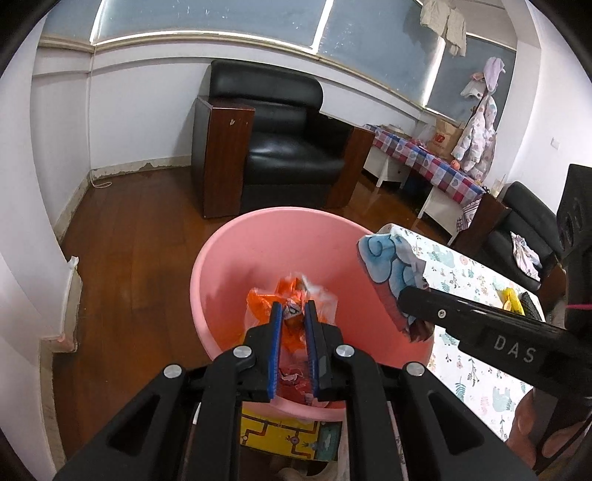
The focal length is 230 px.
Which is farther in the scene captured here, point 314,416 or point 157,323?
point 157,323

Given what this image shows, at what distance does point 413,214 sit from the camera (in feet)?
5.768

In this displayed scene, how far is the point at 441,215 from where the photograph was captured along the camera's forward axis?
1547 mm

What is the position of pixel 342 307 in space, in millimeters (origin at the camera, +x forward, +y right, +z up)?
(314, 68, -80)

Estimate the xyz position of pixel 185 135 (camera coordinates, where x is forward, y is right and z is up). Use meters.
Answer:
(1.339, -0.780, 0.823)

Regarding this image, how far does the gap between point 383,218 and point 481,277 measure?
127.6 centimetres

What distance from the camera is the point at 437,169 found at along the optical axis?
1436 millimetres

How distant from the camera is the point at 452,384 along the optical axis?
0.553ft

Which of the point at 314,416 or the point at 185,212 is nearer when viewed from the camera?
the point at 314,416

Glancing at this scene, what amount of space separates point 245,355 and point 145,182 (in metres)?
1.563

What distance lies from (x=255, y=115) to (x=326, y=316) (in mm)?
1361

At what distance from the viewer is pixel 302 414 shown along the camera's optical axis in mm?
106

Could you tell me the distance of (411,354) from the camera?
0.178 m

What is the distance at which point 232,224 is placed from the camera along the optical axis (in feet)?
0.702

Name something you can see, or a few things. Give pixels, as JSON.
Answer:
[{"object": "orange wrapper", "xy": [285, 302]}]

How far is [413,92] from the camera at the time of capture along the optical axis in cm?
181.3

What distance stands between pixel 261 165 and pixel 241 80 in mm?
688

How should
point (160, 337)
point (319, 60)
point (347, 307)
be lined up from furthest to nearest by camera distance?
point (319, 60)
point (160, 337)
point (347, 307)
